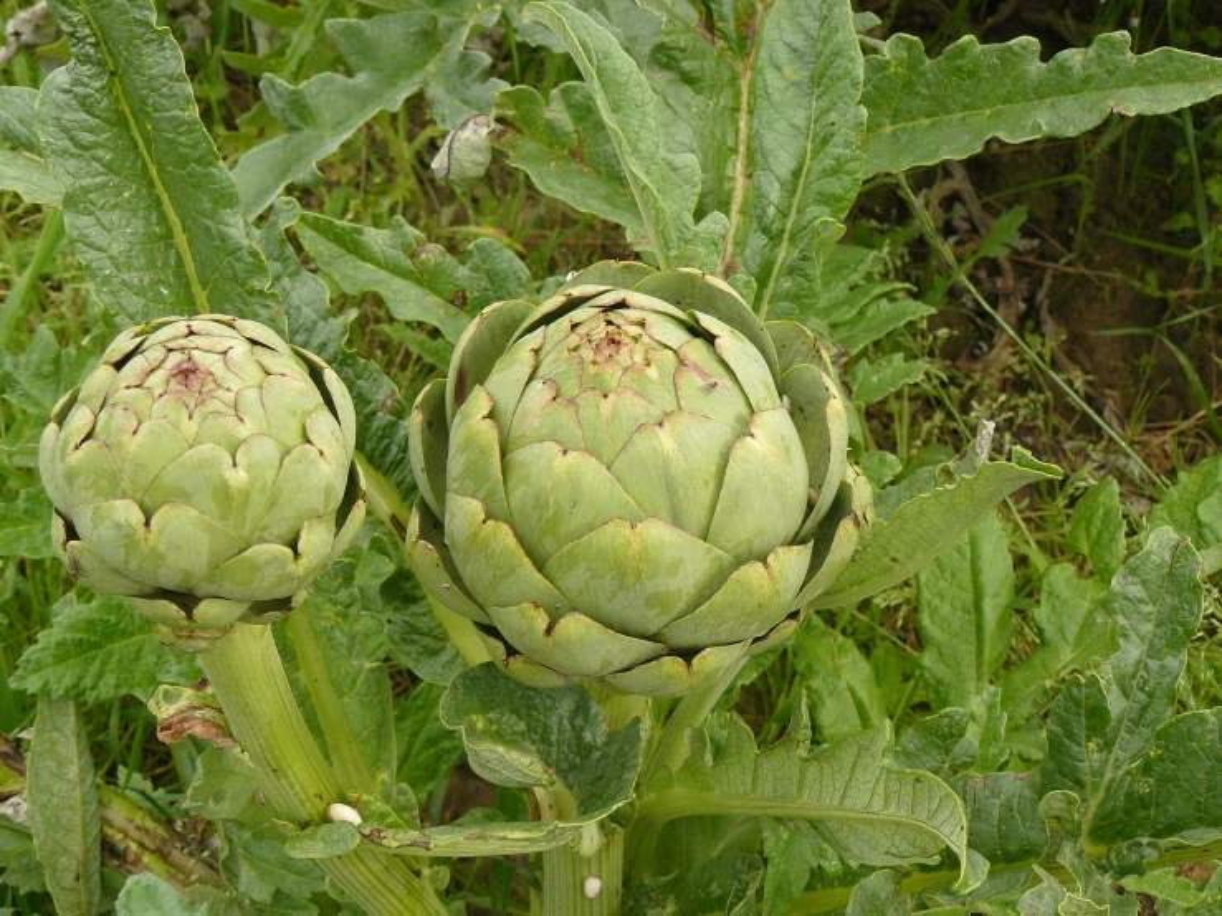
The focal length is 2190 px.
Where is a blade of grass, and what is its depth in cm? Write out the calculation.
Location: (1011, 331)
Endpoints: (895, 179), (1159, 486)
Size in pixels = √((1159 - 895)² + (486 - 179)²) = 405 px
Real size ≈ 14.1 cm
Depth = focal length · real size / size in pixels = 2190 · 14.1 / 405 = 76.2 cm
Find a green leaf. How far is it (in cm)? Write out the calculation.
Location: (812, 796)
Endpoints: (660, 776), (964, 815)
Size in pixels = √((964 - 660)² + (815 - 776)²) = 306 px
Real size ≈ 6.9 cm
Depth = focal length · real size / size in pixels = 2190 · 6.9 / 306 = 49.4 cm
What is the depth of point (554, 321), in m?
0.482
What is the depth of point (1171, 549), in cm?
51.8
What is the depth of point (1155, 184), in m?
0.807
